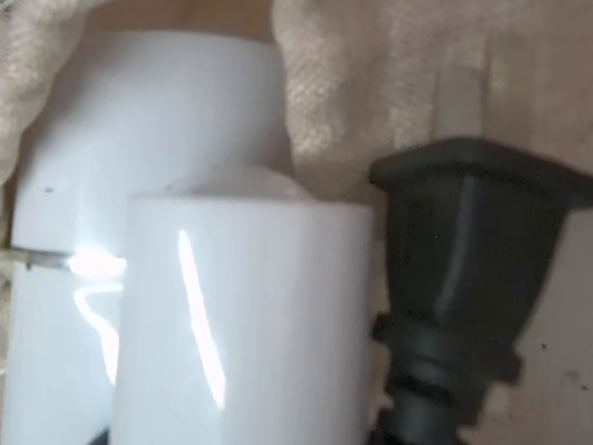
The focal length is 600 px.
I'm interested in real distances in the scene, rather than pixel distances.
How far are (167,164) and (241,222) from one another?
0.02 metres

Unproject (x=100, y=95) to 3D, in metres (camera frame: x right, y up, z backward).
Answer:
(-0.031, 0.018, -0.089)

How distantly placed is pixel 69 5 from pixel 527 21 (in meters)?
0.08

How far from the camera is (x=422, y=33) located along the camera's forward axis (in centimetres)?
9.5

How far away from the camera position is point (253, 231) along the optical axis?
70 mm

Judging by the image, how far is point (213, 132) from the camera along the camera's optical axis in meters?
0.09

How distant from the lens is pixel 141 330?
73mm

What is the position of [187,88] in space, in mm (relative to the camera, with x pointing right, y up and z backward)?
(-17, 19, -89)

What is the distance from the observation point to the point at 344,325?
74 mm

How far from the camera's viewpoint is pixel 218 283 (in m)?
0.07

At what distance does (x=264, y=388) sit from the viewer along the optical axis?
0.07 metres

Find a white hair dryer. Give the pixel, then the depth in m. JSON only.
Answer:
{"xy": [236, 321], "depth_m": 0.070}

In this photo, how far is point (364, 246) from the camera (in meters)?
0.08
